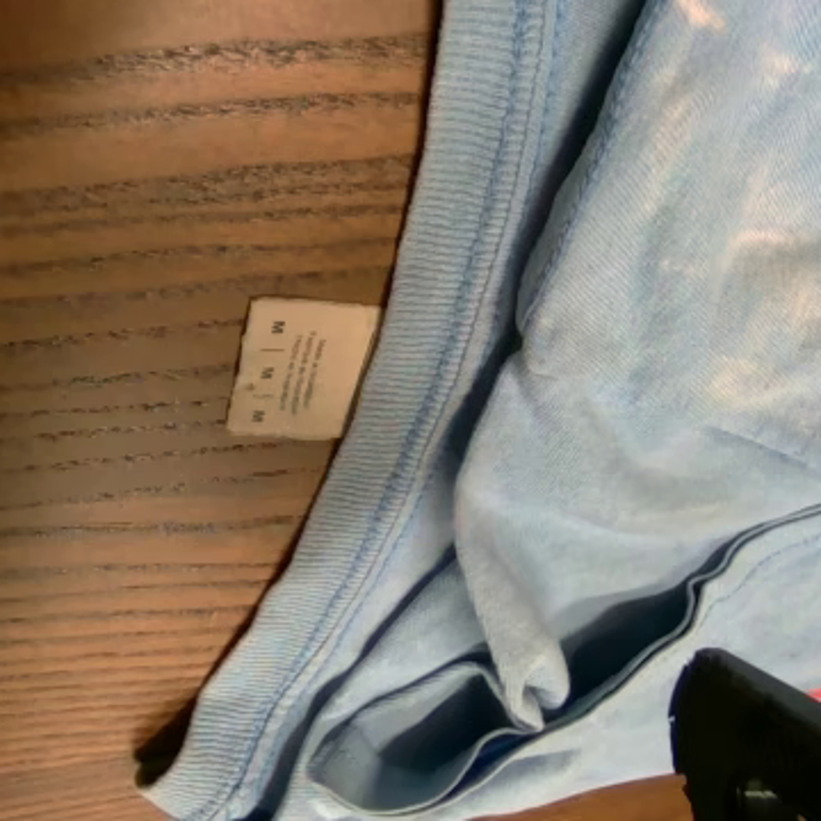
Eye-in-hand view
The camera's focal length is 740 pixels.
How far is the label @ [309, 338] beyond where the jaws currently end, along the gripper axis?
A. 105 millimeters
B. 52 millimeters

B

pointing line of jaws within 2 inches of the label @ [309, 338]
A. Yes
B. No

A

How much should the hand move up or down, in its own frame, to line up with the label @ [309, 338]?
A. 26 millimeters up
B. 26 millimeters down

A

